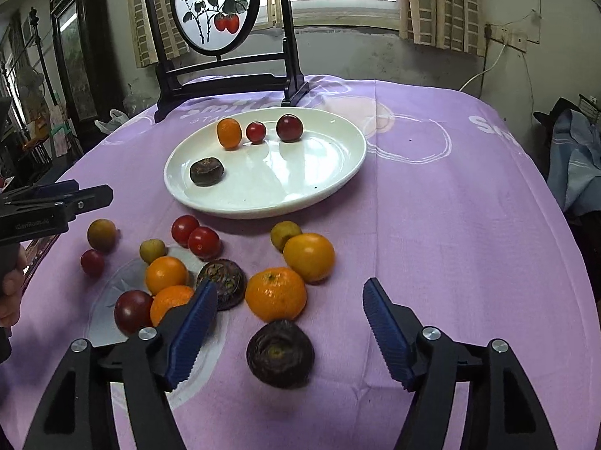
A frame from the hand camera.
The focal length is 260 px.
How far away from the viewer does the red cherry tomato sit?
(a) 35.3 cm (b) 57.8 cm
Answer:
a
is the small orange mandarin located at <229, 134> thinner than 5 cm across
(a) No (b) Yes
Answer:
b
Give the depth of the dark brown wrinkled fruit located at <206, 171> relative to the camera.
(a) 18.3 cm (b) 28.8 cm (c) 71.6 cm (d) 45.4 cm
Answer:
b
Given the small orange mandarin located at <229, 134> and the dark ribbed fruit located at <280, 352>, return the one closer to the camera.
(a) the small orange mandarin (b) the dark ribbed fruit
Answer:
b
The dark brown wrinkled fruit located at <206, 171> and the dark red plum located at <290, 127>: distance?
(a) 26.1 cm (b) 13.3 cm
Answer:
b
